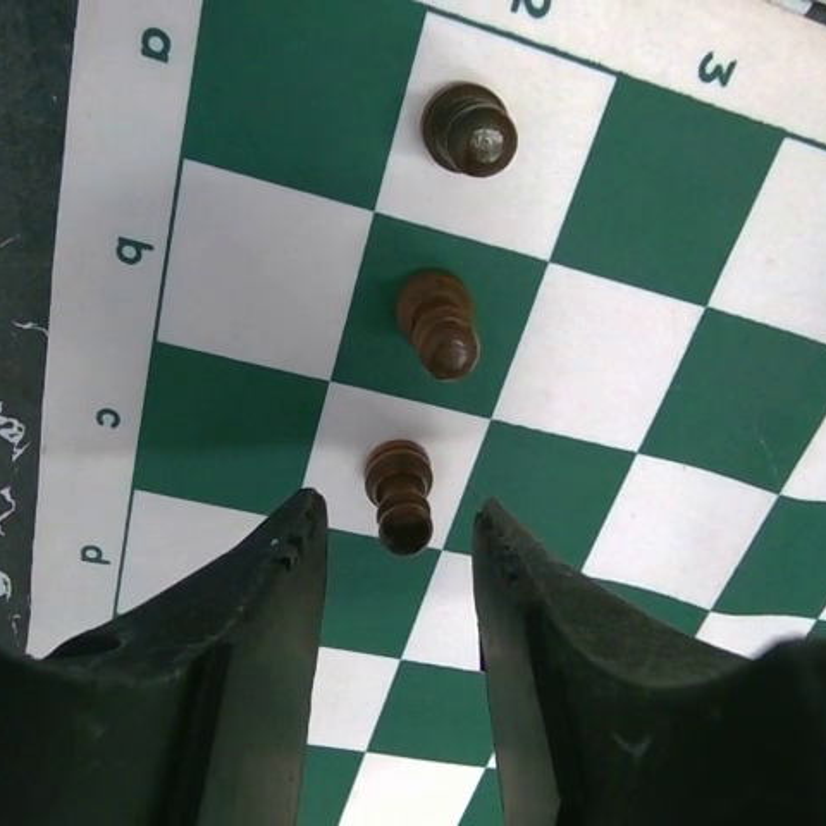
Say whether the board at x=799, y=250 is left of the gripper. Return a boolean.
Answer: False
